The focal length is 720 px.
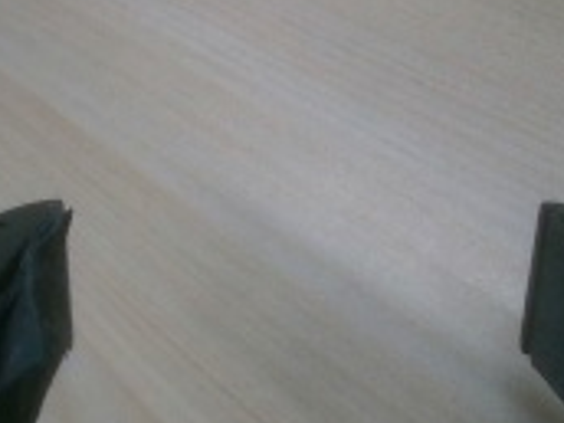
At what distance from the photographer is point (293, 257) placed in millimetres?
141

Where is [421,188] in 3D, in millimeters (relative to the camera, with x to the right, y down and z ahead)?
(27, -5, 140)

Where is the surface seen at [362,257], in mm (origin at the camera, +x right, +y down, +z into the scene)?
(15, 9, 137)

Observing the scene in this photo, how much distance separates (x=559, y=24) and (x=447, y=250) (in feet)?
0.17

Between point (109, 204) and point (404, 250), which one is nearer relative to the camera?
point (404, 250)

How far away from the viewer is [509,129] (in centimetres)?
14.0

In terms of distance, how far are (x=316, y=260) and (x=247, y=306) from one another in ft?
0.05

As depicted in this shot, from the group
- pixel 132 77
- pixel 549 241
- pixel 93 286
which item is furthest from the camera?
pixel 132 77

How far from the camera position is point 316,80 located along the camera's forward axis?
0.512 ft

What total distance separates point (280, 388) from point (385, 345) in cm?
2.0

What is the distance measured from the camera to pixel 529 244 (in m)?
0.13

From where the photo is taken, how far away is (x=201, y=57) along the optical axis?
166 millimetres

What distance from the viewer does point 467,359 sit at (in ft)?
0.41

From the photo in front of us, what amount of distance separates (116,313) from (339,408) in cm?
5.0

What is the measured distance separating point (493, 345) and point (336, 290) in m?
0.03

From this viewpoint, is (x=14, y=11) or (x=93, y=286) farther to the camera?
(x=14, y=11)

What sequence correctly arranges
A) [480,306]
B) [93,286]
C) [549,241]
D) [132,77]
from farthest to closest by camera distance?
[132,77], [93,286], [480,306], [549,241]

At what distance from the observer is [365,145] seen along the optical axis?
147 mm

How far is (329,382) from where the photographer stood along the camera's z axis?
0.424ft

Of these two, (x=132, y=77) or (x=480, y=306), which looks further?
(x=132, y=77)

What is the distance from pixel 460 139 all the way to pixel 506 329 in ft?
0.12

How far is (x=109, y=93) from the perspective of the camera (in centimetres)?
16.9

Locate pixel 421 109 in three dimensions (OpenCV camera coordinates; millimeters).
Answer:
(28, -21, 147)
